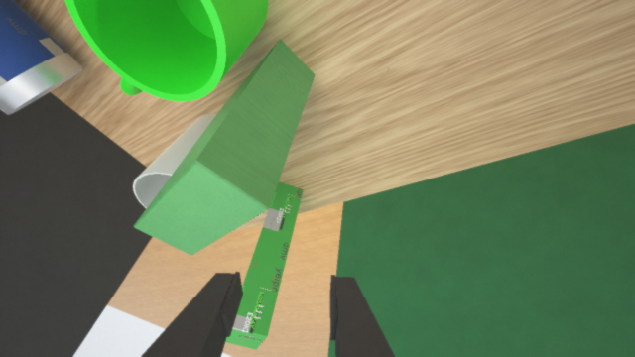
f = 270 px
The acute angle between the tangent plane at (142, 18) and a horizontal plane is 88°.
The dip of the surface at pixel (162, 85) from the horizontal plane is 88°.
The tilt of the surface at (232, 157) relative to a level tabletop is 90°.
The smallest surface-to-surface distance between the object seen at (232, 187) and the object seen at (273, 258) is 3.0 inches.
